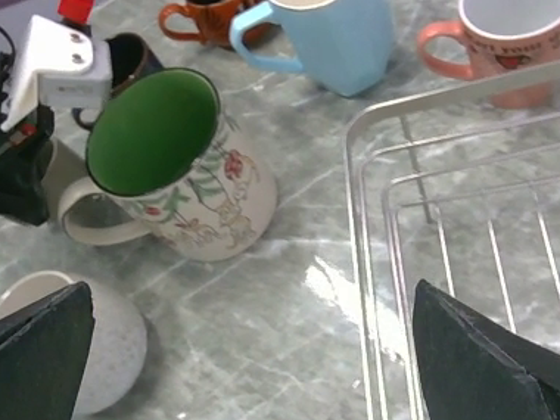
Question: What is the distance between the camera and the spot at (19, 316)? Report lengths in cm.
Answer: Somewhere near 11.7 centimeters.

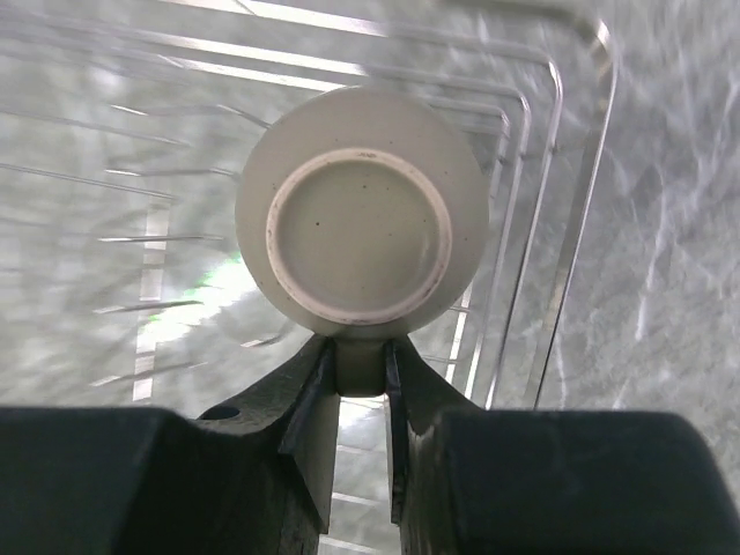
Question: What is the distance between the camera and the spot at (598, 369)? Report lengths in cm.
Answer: Somewhere near 26.1 centimeters.

